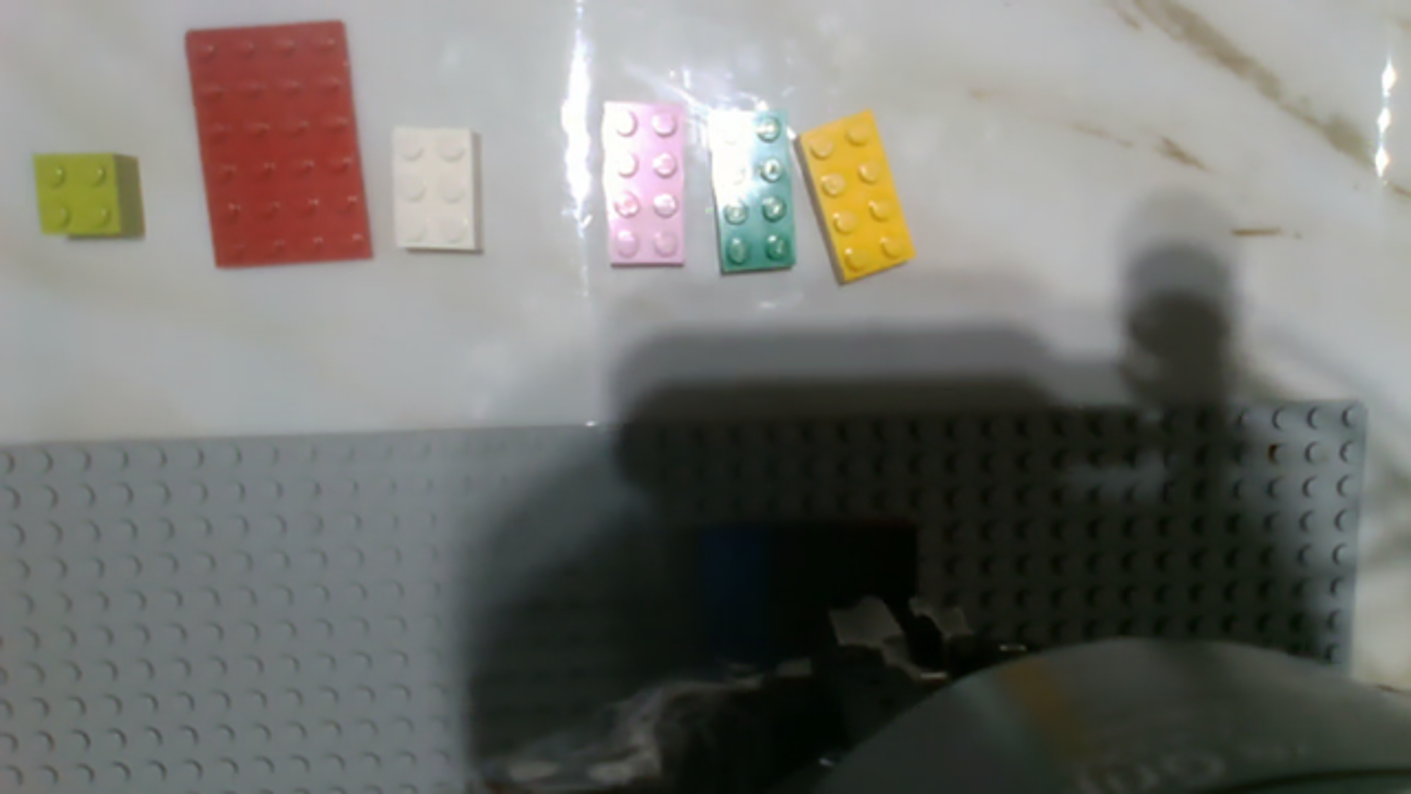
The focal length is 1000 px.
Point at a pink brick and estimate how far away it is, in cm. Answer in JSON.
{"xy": [644, 129], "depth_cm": 20.6}
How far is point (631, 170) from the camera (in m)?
0.21
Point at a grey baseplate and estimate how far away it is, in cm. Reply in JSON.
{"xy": [316, 614], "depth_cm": 22.3}
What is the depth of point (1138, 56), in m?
0.21
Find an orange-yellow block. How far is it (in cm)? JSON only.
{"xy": [841, 146], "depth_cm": 20.8}
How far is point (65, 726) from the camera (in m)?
0.22
